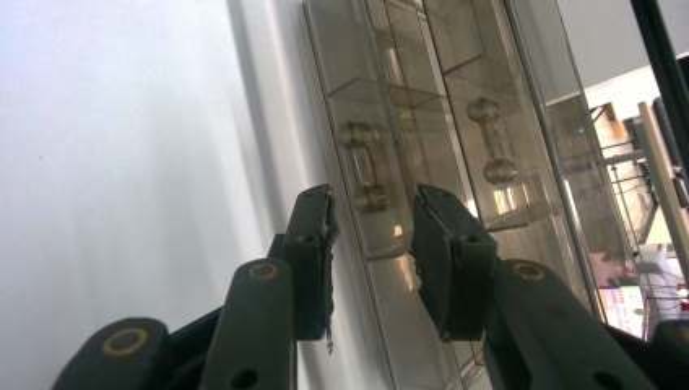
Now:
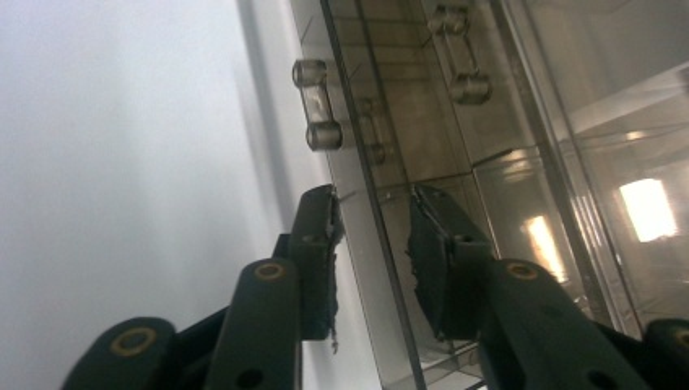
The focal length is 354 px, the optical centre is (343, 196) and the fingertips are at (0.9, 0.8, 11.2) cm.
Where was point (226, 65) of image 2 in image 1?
[224, 96]
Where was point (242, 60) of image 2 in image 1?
[239, 93]
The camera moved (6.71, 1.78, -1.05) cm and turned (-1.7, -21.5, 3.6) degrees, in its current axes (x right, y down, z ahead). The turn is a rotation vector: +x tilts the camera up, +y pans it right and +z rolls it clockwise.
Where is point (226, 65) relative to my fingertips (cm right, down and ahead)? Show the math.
Match in image 1: (224, 96)
Lens distortion: small
Corrected for the turn = (224, 96) rotated by (1.7, 21.5, -3.6) degrees = (355, 93)
Shift in x = 355 − 226 = 129 px
Pixels from centre = 355 − 343 = 12 px
Depth = (focal length × move right − pixels from centre × move ahead) ÷ shift = (354 × 6.71 − 12 × (-1.05)) ÷ 129 = (2375.34 − (-12.6)) ÷ 129 = 2387.94 ÷ 129 = 18.5 cm
Right of the camera = (x − centre x) × depth ÷ focal length = (226 − 343) × 18.5 ÷ 354 = -6.1 cm
Down from the camera = (y − centre y) × depth ÷ focal length = (65 − 196) × 18.5 ÷ 354 = -6.8 cm
From the fingertips = (right, down, depth) − fingertips = (-6.1, -6.8, 18.5) − (0.9, 0.8, 11.2) = (-7.0, -7.6, 7.3) cm
Between the fingers? no
